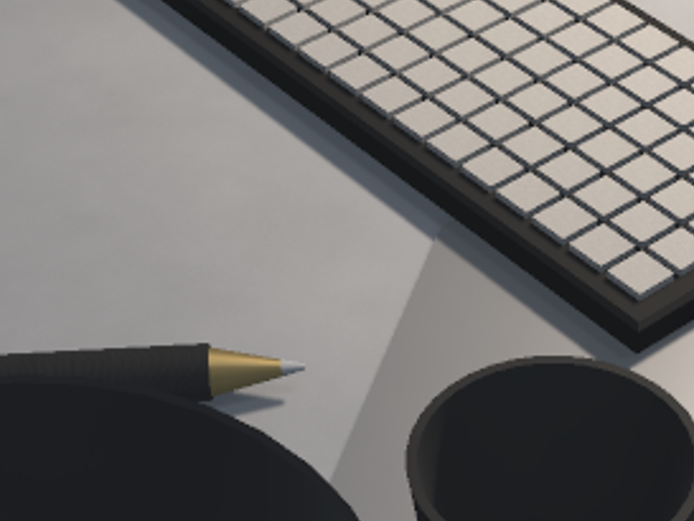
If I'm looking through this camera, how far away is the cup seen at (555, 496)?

about 26.5 inches

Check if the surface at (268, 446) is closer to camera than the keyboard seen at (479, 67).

yes

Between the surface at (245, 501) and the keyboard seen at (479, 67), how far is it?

about 12.1 inches

